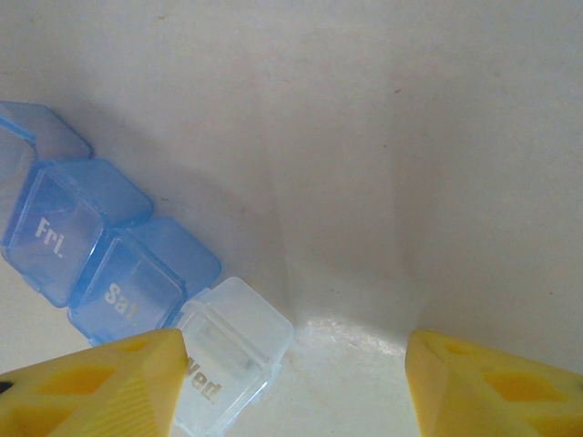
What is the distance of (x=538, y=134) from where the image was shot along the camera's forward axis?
77 millimetres

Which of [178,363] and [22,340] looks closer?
[178,363]

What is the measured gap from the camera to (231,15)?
0.093 meters

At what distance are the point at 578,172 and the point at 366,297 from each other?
2.21 inches

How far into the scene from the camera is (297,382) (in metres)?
0.111

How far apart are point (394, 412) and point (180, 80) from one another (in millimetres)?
114

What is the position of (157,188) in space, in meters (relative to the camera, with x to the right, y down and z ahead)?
(-0.042, -0.009, 0.112)

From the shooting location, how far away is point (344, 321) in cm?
10.1

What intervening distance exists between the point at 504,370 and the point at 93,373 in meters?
0.082

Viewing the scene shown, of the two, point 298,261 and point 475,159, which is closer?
point 475,159

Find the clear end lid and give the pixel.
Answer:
(232, 341)

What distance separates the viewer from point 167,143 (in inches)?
4.23

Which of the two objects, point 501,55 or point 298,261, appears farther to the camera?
point 298,261

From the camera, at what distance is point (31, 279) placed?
0.107 meters

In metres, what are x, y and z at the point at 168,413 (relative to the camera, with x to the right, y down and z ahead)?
(-0.029, 0.047, 0.085)

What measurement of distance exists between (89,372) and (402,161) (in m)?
0.083

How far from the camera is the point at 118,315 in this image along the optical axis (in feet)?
0.322

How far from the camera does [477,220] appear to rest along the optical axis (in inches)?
3.33
